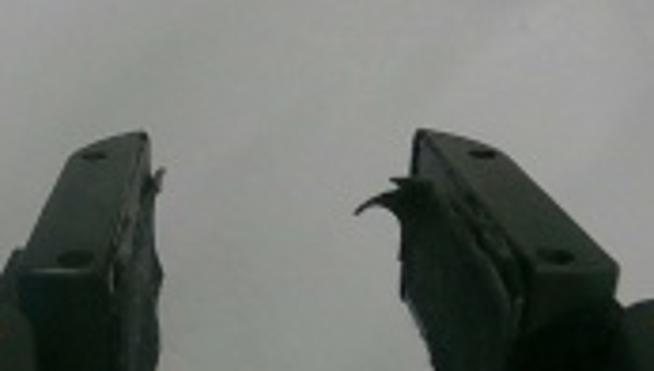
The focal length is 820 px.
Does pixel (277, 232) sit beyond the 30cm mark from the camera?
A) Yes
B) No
B
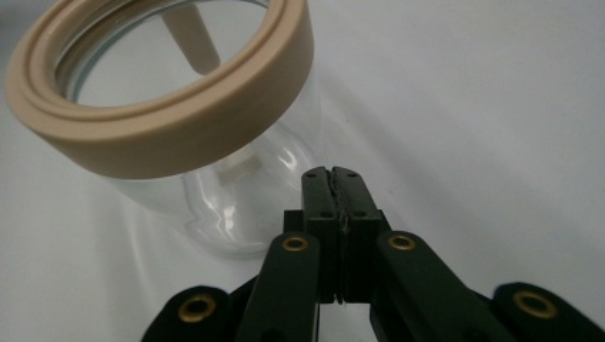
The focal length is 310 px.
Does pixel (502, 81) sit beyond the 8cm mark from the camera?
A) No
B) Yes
B
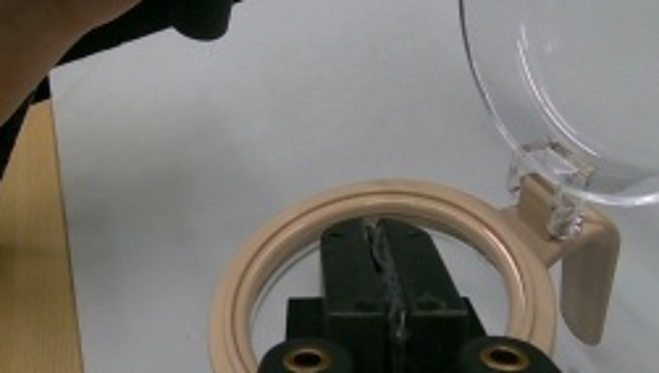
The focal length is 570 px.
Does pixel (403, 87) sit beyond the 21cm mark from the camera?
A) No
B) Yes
B
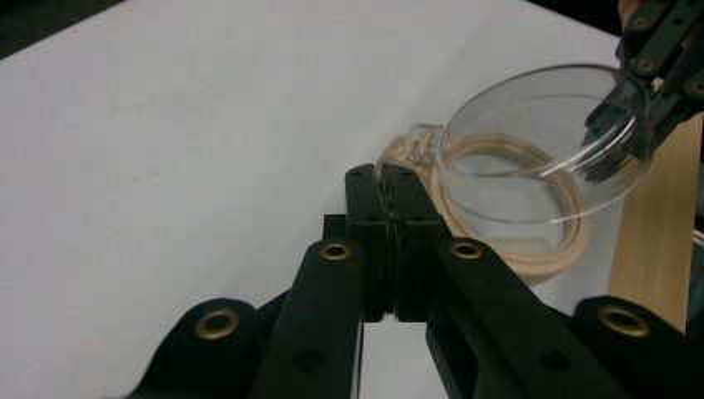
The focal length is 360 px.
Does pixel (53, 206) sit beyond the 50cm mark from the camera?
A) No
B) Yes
A
